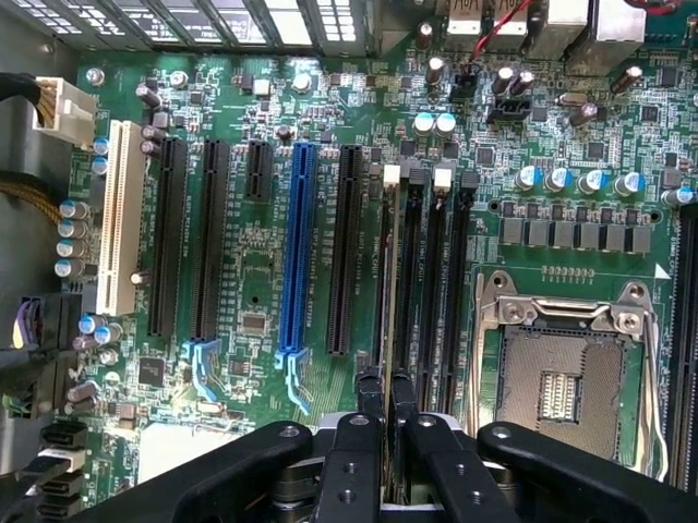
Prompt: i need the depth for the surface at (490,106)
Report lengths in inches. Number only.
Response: 7.2

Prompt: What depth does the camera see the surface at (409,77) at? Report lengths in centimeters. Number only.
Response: 19.0

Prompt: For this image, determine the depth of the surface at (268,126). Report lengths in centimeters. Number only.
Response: 19.6

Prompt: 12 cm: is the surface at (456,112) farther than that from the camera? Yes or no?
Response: Yes.

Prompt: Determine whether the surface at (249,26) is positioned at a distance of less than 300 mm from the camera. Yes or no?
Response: Yes.

